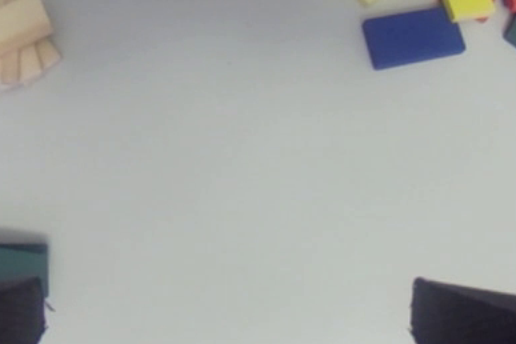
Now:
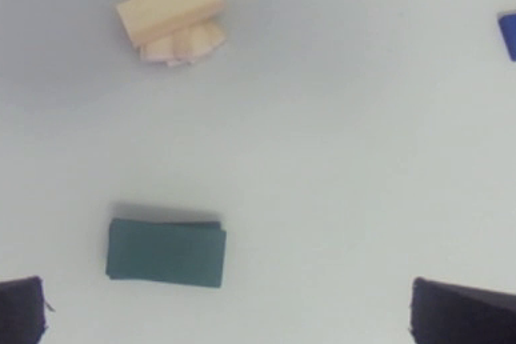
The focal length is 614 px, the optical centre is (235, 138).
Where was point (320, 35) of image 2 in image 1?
[157, 50]
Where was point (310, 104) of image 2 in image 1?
[140, 123]
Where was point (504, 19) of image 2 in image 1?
[369, 22]
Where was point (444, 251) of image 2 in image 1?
[280, 277]
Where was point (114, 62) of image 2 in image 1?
out of view
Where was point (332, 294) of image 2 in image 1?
[157, 317]
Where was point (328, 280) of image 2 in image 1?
[153, 304]
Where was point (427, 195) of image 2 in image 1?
[263, 218]
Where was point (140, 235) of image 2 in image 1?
out of view
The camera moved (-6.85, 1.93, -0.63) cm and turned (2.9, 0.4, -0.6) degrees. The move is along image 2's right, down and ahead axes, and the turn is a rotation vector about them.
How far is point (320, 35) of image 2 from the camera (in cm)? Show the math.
Match in image 1: (157, 50)
Lens distortion: small
Corrected for the turn = (157, 50) rotated by (-2.9, -0.4, 0.6) degrees = (154, 81)
Disparity in x = 154 - 320 = -166 px
Pixels from centre = 154 - 235 = -81 px
Depth = (focal length * move right - pixels from centre * move ahead) / disparity = (614 * (-6.85) - (-81) * (-0.63)) / (-166) = (-4205.9 - 51.03) / (-166) = -4256.93 / (-166) = 25.6 cm
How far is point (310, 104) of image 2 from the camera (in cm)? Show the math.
Match in image 1: (140, 123)
Lens distortion: small
Corrected for the turn = (140, 123) rotated by (-2.9, -0.4, 0.6) degrees = (136, 153)
Disparity in x = 136 - 310 = -174 px
Pixels from centre = 136 - 235 = -99 px
Depth = (focal length * move right - pixels from centre * move ahead) / disparity = (614 * (-6.85) - (-99) * (-0.63)) / (-174) = (-4205.9 - 62.37) / (-174) = -4268.27 / (-174) = 24.5 cm
